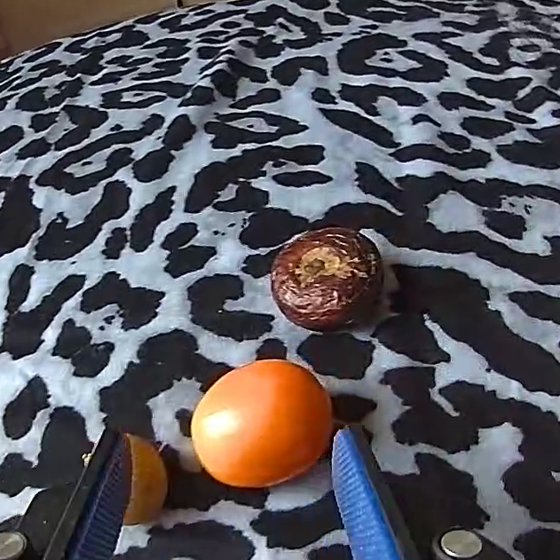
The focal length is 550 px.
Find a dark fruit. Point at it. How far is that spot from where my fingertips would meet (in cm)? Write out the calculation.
Where the fingertips would meet: at (236, 451), depth: about 12.9 cm
Dark fruit: at (327, 273), depth: about 18.8 cm
Forward = object depth - fingertip depth = 18.8 - 12.9 = 5.9 cm
Right of the fingertips: about 3.2 cm
Down from the fingertips: about -4.6 cm
Distance = sqrt(forward^2 + right^2 + down^2) = sqrt(5.9^2 + 3.2^2 + (-4.6)^2) = 8.1 cm
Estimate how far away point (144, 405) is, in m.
0.195
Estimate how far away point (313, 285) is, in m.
0.187
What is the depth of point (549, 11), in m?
0.333
